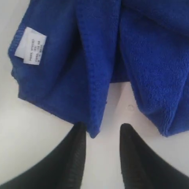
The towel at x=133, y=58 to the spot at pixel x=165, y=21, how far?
around 37 mm
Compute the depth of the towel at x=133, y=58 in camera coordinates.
around 155 mm
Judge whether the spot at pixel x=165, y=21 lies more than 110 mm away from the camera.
yes
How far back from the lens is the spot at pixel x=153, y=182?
around 62 mm
